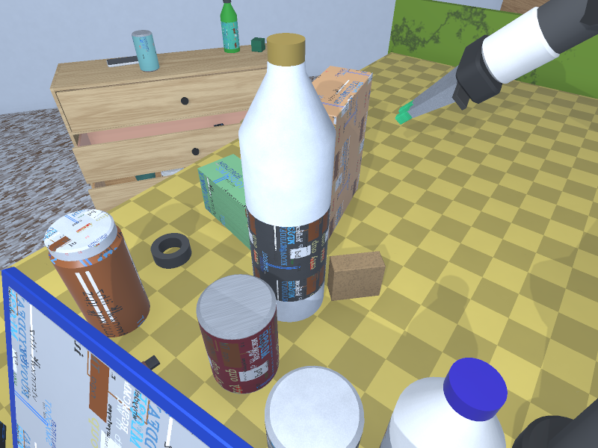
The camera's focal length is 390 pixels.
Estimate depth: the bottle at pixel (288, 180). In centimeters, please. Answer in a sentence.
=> The depth is 33.6 centimetres.
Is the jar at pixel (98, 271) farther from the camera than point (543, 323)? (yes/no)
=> No
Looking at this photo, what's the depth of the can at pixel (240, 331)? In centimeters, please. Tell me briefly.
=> Estimated at 33.7 centimetres.
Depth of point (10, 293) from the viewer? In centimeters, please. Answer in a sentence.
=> I'd say 26.0 centimetres.
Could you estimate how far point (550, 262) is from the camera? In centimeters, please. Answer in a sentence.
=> It's about 55.1 centimetres away.
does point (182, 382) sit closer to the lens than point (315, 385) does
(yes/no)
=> No
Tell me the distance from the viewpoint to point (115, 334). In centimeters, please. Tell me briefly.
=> Approximately 44.7 centimetres.
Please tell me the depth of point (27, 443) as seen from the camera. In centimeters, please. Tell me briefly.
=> About 30.2 centimetres from the camera.
